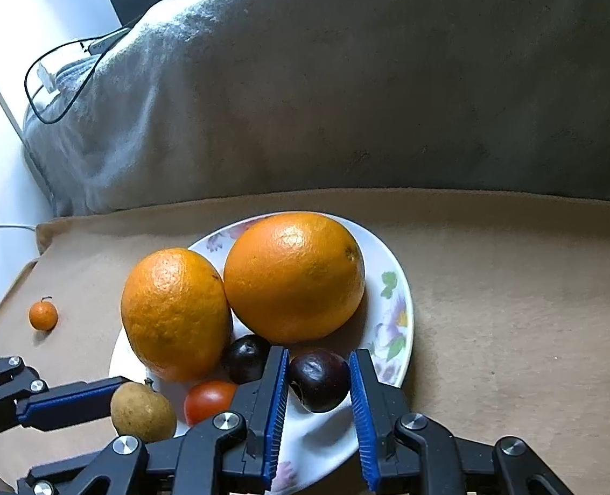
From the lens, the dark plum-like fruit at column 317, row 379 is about 4.2 in away.
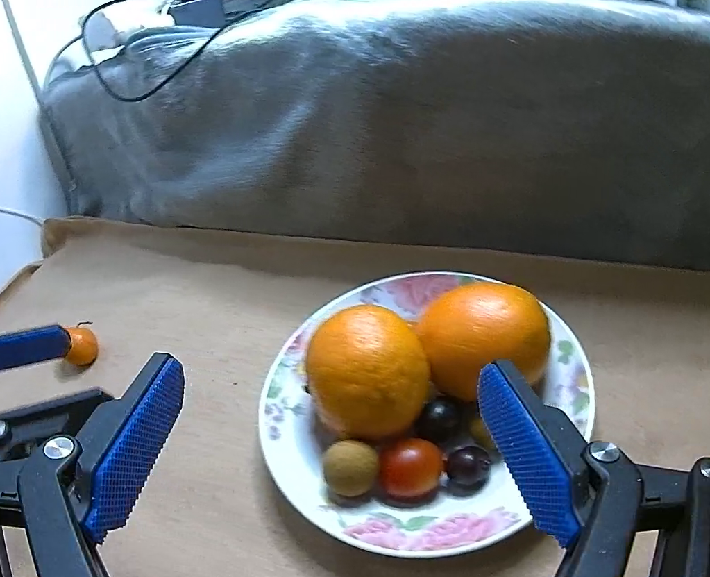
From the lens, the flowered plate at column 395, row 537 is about 6.6 in away.
